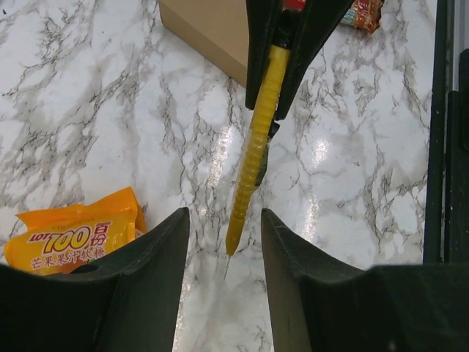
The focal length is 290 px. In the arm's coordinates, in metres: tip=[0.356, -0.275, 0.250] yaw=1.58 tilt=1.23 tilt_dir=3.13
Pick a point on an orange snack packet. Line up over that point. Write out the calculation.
Orange snack packet: at (64, 238)
Spot straight below the gripper: (224, 215)
Error right in the image ~ -0.162 m
Error up in the image ~ 0.009 m (measured parallel to the ground, though from here the point appears below the landing spot)
Image right, in the arm's axes = (cos(yaw), sin(yaw)) = (cos(1.58), sin(1.58)) = (-0.009, 1.000)
Image up, in the arm's axes = (-sin(yaw), cos(yaw)) = (-1.000, -0.009)
Move = error right * image right + error up * image up = -0.162 * (-0.009, 1.000) + 0.009 * (-1.000, -0.009) = (-0.008, -0.162) m
Goal = tip + move = (0.356, -0.275) + (-0.008, -0.162) = (0.348, -0.437) m
Length of the move = sqrt((-0.008)**2 + (-0.162)**2) = 0.162 m
Lined up before the move (within 0.02 m)? 0.162 >= 0.02, so no
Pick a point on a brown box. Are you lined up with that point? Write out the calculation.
Brown box: at (212, 26)
Spot straight below the gripper: (224, 215)
Error right in the image ~ -0.019 m
Error up in the image ~ 0.313 m
Image right, in the arm's axes = (cos(yaw), sin(yaw)) = (cos(1.58), sin(1.58)) = (-0.009, 1.000)
Image up, in the arm's axes = (-sin(yaw), cos(yaw)) = (-1.000, -0.009)
Move = error right * image right + error up * image up = -0.019 * (-0.009, 1.000) + 0.313 * (-1.000, -0.009) = (-0.313, -0.022) m
Goal = tip + move = (0.356, -0.275) + (-0.313, -0.022) = (0.043, -0.297) m
Length of the move = sqrt((-0.313)**2 + (-0.022)**2) = 0.314 m
Lined up (within 0.02 m)? 0.314 >= 0.02, so no
